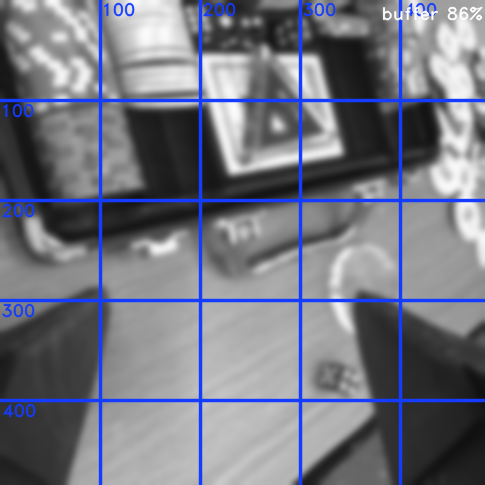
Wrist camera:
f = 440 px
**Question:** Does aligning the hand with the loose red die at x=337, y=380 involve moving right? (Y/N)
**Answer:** Y.

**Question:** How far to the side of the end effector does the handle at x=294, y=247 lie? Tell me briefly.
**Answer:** 3.9 cm right, roughly.

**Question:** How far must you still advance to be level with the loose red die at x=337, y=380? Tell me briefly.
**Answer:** 2.6 cm.

